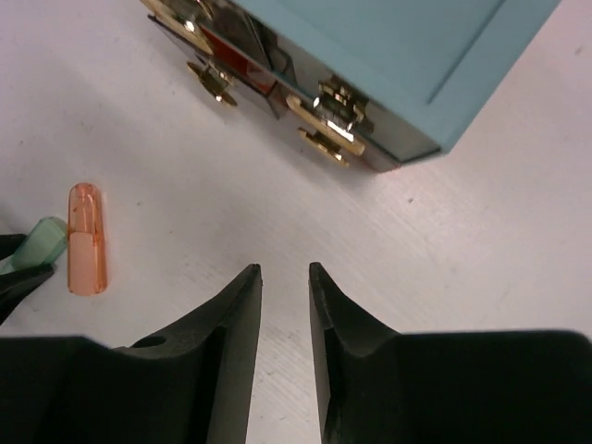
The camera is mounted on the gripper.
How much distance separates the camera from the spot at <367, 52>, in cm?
12.1

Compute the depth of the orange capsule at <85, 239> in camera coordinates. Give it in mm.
273

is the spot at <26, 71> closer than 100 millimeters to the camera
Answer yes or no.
No

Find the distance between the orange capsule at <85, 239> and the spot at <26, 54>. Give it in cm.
14.8

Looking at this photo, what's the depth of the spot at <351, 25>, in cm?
12.0

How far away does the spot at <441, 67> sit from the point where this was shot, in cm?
12.0

